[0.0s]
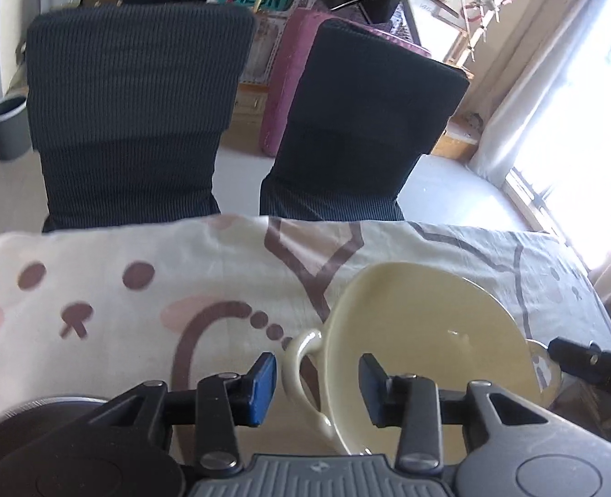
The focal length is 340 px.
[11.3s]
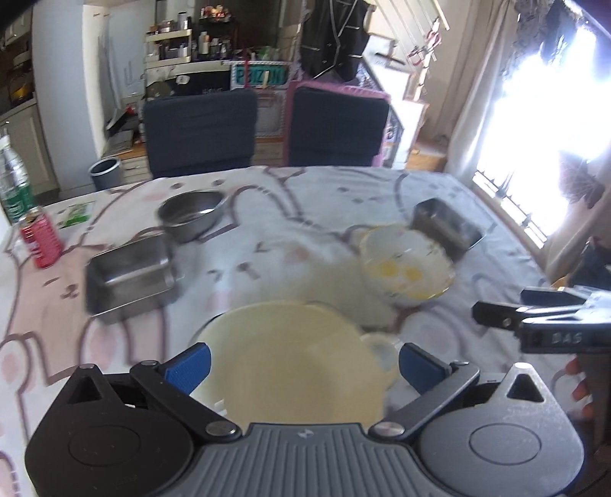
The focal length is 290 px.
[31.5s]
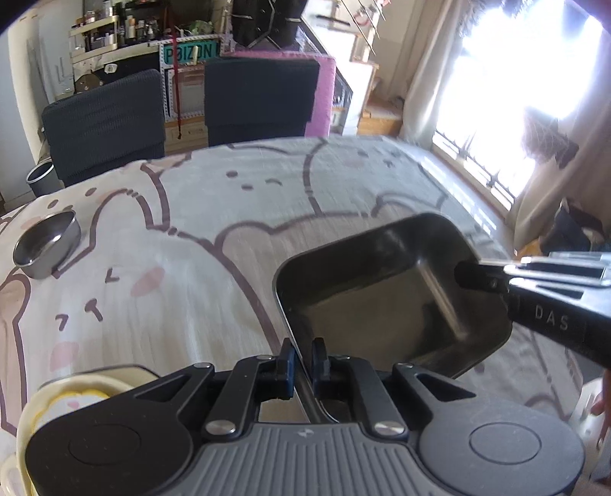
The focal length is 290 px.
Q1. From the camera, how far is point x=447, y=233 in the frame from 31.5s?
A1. Approx. 17.7 cm

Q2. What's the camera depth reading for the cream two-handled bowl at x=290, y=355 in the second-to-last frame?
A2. Approx. 29.9 cm

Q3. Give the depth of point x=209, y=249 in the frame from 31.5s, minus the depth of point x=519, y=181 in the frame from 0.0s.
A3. -205.3 cm

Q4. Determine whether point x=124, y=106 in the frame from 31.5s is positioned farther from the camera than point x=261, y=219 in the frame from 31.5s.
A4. Yes

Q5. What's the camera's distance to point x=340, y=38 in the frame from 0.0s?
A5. Approx. 58.0 cm

